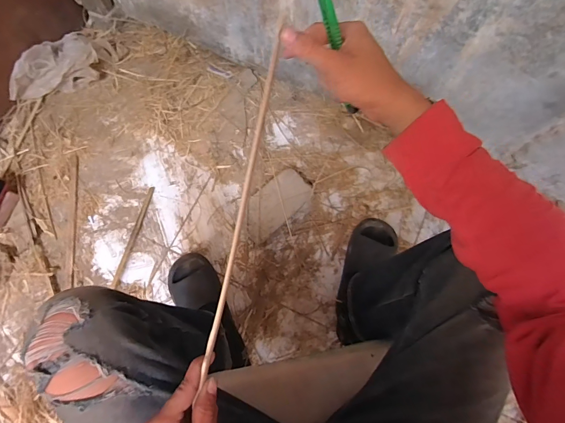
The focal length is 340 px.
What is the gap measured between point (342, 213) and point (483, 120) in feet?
1.344

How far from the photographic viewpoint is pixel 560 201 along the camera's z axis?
0.946 m

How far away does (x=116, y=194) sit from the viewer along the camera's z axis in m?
0.947

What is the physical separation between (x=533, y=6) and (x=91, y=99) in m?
1.079

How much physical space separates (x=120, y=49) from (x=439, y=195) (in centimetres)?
106.8

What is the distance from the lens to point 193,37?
1.052m

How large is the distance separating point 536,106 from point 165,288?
0.959m

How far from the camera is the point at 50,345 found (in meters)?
0.362

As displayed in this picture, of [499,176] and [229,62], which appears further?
[229,62]

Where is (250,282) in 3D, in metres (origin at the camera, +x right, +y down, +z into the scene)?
(-0.084, 0.187, 0.894)

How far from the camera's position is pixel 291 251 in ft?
2.980

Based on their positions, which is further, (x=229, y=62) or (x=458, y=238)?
(x=229, y=62)

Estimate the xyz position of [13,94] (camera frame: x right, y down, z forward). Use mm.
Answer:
(-758, -330, 959)

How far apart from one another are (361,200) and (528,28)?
50.7cm

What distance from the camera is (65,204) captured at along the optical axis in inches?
36.72

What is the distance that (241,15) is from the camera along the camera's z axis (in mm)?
870

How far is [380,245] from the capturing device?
2.805 ft

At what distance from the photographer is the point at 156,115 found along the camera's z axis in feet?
3.261

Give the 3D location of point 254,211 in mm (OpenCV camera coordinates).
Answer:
(-72, -1, 889)

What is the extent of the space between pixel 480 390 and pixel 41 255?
39.26 inches

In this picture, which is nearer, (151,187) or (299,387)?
(299,387)

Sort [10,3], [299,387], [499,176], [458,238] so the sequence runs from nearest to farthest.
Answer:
[499,176] → [458,238] → [299,387] → [10,3]

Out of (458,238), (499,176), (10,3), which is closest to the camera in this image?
(499,176)
